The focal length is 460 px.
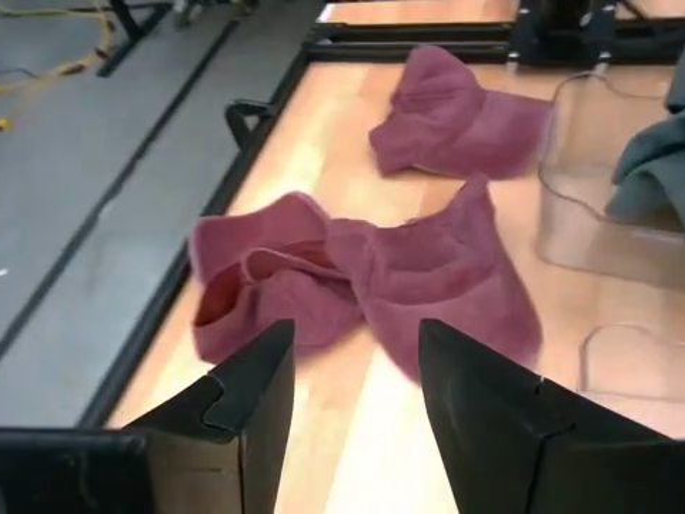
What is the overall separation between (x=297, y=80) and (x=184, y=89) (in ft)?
6.194

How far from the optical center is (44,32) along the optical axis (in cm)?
306.0

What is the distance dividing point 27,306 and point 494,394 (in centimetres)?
202.0

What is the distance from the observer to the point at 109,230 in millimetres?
1835

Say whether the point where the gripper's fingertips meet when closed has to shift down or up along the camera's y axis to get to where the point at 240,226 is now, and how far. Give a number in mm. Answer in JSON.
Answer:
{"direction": "up", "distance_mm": 57}

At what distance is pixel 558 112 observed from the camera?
1.941ft

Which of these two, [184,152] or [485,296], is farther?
[184,152]

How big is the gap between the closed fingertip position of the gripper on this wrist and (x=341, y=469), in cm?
32.3

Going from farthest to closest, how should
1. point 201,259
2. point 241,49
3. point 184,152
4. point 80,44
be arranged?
point 80,44
point 241,49
point 184,152
point 201,259

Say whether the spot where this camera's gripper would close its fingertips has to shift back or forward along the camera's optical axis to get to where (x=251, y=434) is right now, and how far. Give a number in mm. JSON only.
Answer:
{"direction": "back", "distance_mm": 47}

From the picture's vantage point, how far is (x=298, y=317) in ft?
1.524

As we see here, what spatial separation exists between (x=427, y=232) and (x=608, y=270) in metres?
0.173

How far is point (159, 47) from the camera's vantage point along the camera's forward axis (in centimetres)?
264.8

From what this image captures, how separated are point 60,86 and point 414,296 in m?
2.984

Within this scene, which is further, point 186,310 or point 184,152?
point 184,152

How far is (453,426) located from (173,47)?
9.838ft

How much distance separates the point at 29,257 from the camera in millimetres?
1831

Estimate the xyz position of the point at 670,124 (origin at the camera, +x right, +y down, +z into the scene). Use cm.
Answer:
(23.6, -9.5, 34.9)

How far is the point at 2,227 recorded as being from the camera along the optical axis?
197.5cm

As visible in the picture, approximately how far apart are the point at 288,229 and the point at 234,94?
1915 mm

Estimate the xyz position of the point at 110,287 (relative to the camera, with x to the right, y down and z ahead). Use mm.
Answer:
(-864, 115, 1652)

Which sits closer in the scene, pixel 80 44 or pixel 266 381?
pixel 266 381

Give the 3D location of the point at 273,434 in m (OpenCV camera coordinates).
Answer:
(-0.012, 0.031, 0.080)

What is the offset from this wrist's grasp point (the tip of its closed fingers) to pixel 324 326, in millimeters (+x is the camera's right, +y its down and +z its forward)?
(-20, 48, 342)

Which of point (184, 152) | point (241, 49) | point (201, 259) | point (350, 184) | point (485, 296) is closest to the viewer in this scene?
point (485, 296)

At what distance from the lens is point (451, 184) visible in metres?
0.555

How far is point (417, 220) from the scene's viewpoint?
1.670ft
